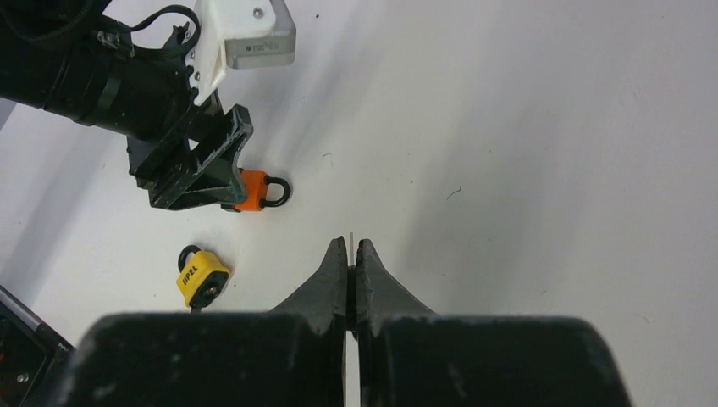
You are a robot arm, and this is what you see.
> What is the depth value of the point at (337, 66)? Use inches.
16.1 inches
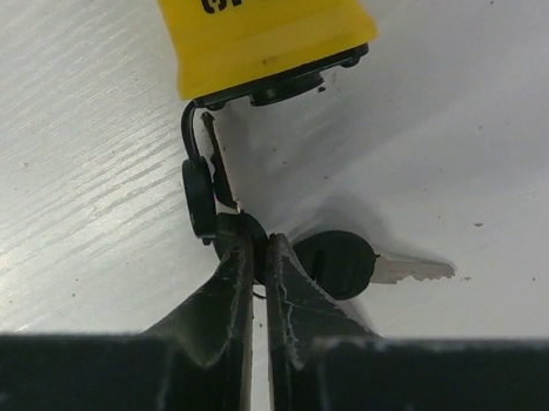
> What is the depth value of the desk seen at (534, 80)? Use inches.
5.8 inches
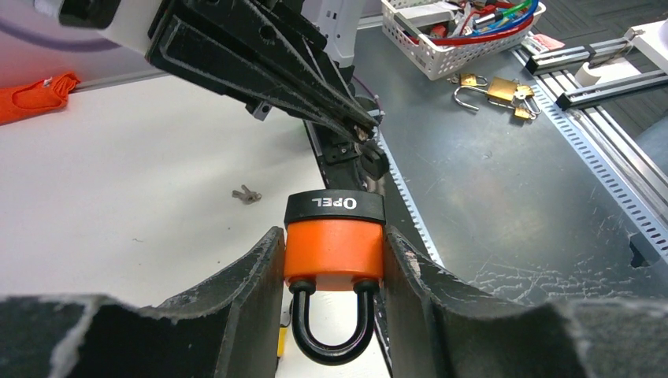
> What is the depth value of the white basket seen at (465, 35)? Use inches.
27.7 inches
